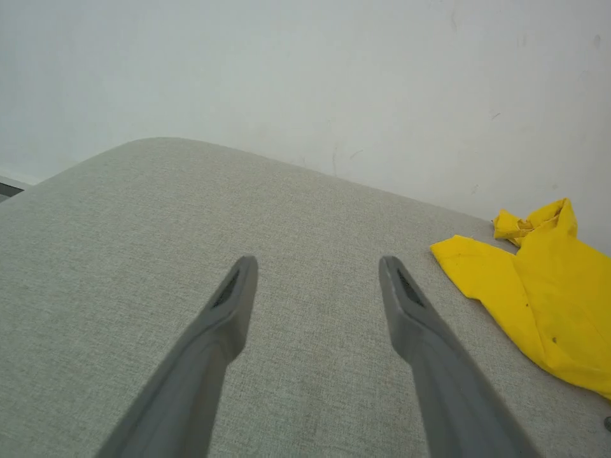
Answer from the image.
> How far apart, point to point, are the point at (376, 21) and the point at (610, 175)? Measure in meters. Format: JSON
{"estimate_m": 0.459}
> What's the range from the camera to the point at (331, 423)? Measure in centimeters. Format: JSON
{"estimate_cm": 17.5}
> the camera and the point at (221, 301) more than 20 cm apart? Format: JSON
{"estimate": false}
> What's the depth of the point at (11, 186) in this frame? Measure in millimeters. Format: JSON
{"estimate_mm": 852}
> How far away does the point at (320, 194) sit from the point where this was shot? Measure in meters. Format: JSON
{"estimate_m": 0.377}
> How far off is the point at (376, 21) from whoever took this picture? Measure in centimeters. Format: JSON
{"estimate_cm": 44.4}
